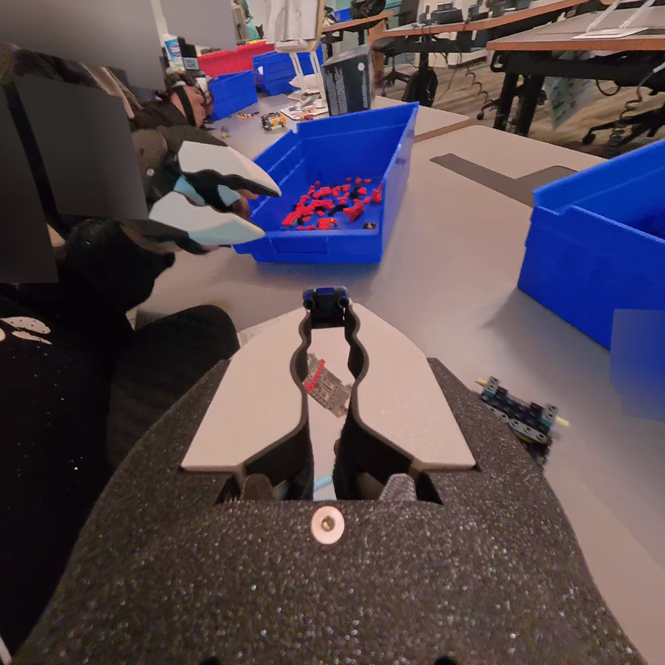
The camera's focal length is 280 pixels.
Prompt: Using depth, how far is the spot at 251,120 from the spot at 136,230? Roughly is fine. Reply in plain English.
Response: Straight-line distance, the spot at 251,120 to the spot at 136,230: 105 centimeters.

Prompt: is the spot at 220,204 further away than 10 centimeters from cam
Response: yep

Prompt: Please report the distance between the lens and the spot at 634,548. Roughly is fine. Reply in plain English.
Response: Seen from the camera, the spot at 634,548 lies at a depth of 16 centimeters.

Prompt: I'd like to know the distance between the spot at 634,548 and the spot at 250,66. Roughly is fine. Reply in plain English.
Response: Taking depth into account, the spot at 634,548 and the spot at 250,66 are 197 centimeters apart.

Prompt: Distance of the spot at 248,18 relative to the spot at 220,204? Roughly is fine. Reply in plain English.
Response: The spot at 220,204 and the spot at 248,18 sit about 530 centimeters from each other.

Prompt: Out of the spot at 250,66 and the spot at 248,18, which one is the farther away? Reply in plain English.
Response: Ranking the spot at 250,66 and the spot at 248,18 by depth, the farther comes out as the spot at 248,18.

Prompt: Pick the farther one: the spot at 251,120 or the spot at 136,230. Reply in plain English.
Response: Ranking the spot at 251,120 and the spot at 136,230 by depth, the farther comes out as the spot at 251,120.

